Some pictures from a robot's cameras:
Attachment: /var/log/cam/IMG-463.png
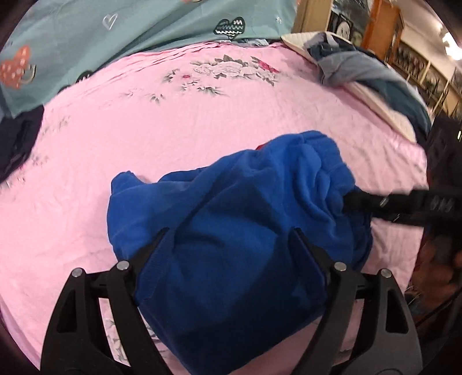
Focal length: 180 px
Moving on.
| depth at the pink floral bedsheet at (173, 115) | 26.0 centimeters |
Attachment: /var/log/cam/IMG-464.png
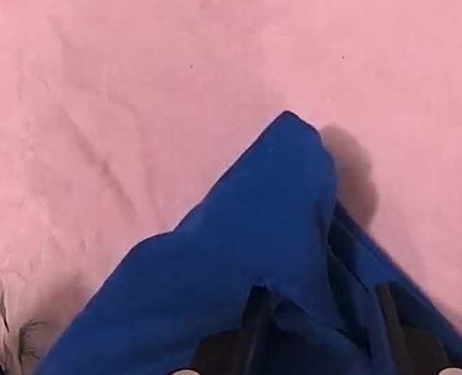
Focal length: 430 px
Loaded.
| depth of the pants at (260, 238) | 12.4 centimeters |
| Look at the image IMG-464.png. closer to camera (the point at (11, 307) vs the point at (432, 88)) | the point at (432, 88) |
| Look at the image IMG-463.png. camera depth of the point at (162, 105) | 27.6 centimeters |
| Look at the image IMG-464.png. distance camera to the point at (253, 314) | 10.2 centimeters |
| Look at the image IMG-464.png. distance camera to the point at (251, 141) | 15.5 centimeters |
